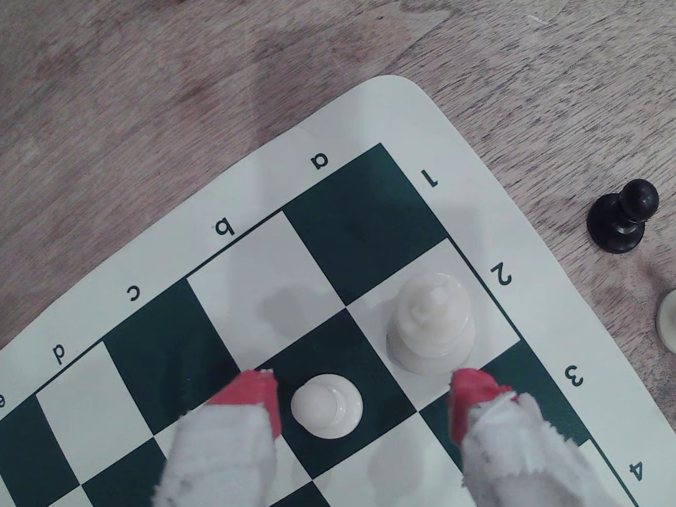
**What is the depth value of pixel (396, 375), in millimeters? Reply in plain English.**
From the lens, pixel (396, 375) is about 181 millimeters away.

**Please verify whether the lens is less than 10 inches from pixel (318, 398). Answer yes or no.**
Yes.

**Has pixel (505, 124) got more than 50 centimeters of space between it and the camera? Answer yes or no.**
No.

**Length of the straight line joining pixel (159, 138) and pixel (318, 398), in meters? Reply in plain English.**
Pixel (159, 138) and pixel (318, 398) sit about 0.108 meters from each other.

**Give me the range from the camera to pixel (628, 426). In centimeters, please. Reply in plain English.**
The camera sees pixel (628, 426) at a depth of 16.6 centimeters.

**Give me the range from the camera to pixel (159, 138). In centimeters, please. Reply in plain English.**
The distance between the lens and pixel (159, 138) is 21.2 centimeters.

